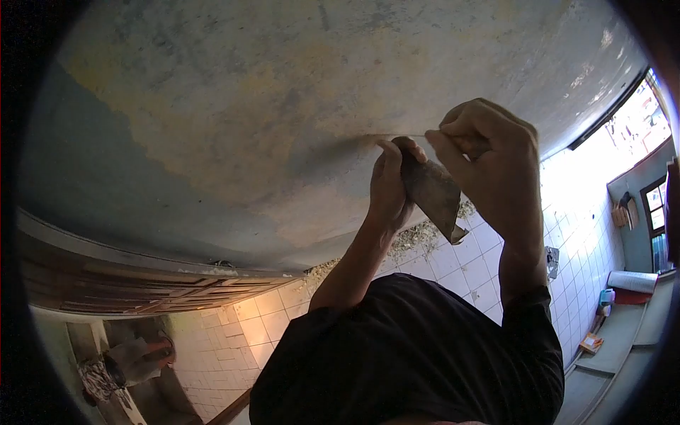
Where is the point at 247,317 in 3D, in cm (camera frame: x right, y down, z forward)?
(-77.1, 79.4, 139.0)

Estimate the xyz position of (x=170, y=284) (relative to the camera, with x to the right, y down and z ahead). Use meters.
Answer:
(-0.507, 0.202, 0.440)

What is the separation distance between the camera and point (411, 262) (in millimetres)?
1464

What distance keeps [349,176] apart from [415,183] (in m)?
0.141

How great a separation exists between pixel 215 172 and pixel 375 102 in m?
0.201

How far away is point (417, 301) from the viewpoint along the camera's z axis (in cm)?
34.1

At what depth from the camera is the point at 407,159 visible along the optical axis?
0.279 metres

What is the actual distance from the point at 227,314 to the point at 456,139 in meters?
1.864

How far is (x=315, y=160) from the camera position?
0.291 meters

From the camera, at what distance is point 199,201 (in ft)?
0.816

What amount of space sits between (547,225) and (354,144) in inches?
87.24

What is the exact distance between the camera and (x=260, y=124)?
0.608 ft

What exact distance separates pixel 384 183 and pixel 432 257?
1.330 metres

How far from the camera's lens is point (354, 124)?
0.247m

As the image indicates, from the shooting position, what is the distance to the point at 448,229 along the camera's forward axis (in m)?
0.234

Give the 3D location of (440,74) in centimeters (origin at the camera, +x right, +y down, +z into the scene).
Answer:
(10.9, -16.4, 20.5)

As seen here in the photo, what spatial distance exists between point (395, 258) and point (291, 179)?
1.280 m

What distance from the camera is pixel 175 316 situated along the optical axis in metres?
1.407
